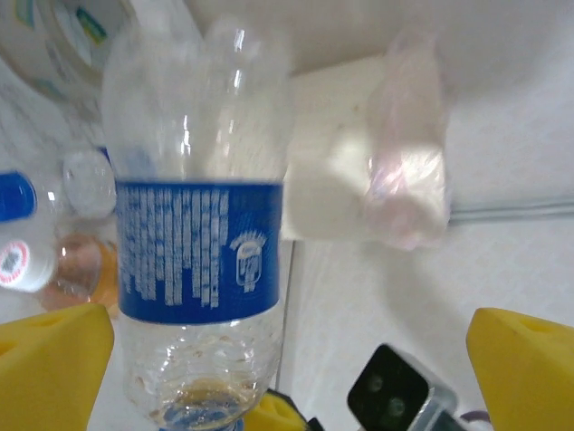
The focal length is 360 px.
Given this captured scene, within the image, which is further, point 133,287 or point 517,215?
point 517,215

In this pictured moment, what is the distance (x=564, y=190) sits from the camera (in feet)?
2.305

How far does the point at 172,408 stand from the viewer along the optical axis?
10.0 cm

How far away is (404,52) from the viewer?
1.282 ft

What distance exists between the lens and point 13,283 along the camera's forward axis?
0.682ft

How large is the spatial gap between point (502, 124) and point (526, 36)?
6.17 inches

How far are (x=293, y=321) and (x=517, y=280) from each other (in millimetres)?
469

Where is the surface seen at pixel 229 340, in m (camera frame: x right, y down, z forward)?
(-0.017, 0.036, 0.103)

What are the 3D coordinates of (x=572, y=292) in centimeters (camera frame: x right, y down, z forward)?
(53.7, 14.5, 66.1)

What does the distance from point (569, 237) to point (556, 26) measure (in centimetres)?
45.8

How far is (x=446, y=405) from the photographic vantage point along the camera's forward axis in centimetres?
16.5

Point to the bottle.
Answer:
[201, 234]

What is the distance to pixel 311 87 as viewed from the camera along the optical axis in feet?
1.387

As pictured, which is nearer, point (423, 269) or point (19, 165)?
point (19, 165)

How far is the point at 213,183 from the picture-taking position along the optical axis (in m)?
0.094

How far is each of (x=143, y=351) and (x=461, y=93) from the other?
1.939 feet

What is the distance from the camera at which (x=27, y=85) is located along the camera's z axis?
0.845 feet

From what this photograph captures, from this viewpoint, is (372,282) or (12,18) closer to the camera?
(12,18)
